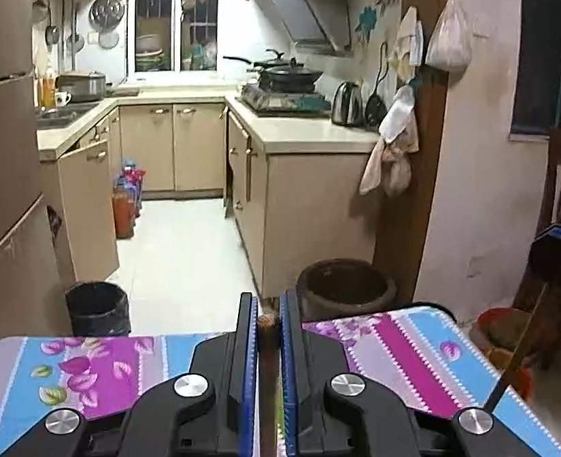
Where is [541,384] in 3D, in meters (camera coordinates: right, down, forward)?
(1.084, 0.669, 1.413)

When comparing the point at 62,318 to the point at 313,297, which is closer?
the point at 62,318

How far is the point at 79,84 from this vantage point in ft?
8.02

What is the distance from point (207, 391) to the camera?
0.08m

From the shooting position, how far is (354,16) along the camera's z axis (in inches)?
75.77

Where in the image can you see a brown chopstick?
(268, 445)

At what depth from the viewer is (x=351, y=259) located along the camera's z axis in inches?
74.07

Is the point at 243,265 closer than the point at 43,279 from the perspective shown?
No

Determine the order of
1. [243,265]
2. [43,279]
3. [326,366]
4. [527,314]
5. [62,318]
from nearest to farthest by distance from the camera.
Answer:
[326,366] < [43,279] < [62,318] < [527,314] < [243,265]

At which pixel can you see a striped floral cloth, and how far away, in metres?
(105, 370), 0.539 metres

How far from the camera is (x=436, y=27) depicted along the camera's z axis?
120.5 centimetres

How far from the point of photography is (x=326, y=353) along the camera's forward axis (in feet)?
0.32

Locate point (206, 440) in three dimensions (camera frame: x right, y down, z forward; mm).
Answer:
(-14, 41, 72)

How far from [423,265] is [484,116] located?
62.7 cm

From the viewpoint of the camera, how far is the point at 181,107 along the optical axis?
283.0cm

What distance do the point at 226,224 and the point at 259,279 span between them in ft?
3.02

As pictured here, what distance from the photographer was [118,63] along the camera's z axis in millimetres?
2955

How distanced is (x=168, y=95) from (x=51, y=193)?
1.58m

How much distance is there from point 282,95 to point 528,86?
1206mm
